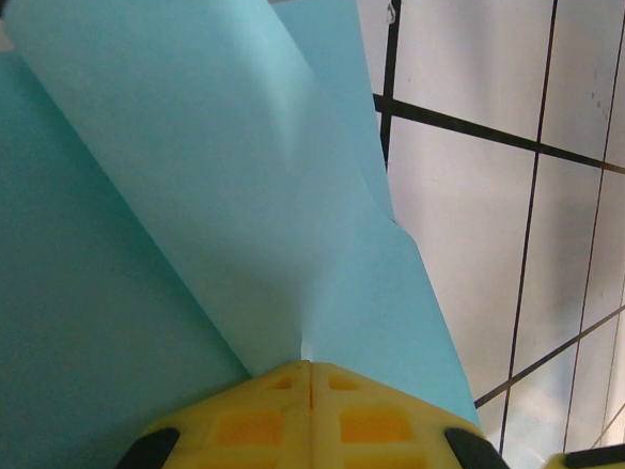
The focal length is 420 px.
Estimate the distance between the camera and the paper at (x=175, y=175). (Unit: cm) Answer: ~7 cm
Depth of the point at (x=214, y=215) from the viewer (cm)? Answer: ~7 cm
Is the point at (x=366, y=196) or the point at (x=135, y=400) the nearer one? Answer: the point at (x=135, y=400)
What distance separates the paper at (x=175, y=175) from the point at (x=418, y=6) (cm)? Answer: ~8 cm
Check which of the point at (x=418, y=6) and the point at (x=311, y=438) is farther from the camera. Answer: the point at (x=418, y=6)
